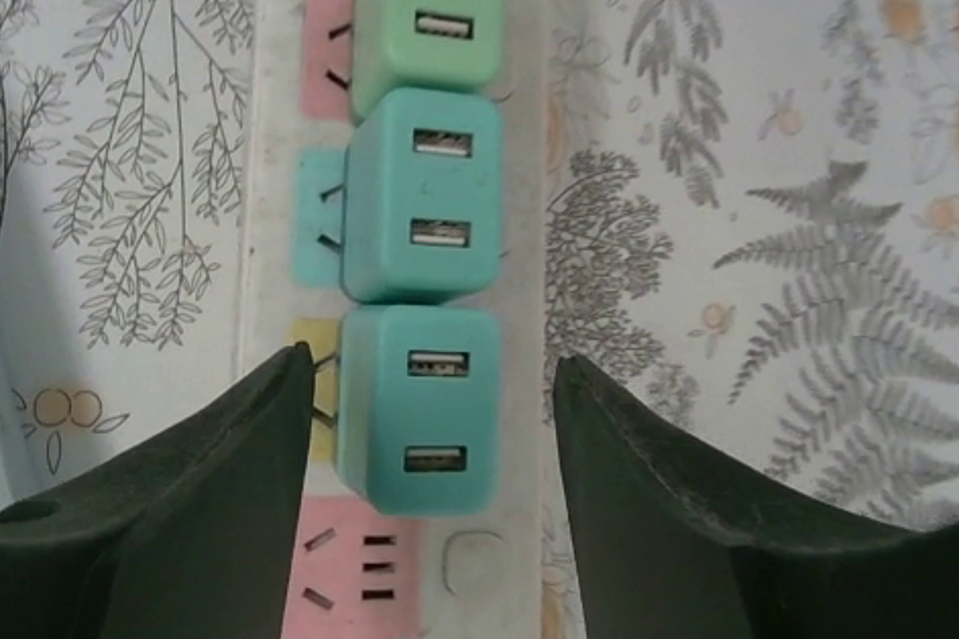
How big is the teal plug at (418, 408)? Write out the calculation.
Physical span ≈ 3.9 cm
Edge pixels: (416, 516), (420, 306)
Apparent span = √((420 - 416)² + (516 - 306)²) = 210 px
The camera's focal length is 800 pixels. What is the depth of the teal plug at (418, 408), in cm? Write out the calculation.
Depth = focal length · physical span / apparent span = 800 · 3.9 / 210 = 14.9 cm
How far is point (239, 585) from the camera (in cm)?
9.4
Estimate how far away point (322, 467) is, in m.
0.19
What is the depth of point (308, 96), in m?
0.20
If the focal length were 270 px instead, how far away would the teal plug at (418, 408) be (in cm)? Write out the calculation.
Depth = focal length · physical span / apparent span = 270 · 3.9 / 210 = 5.0 cm
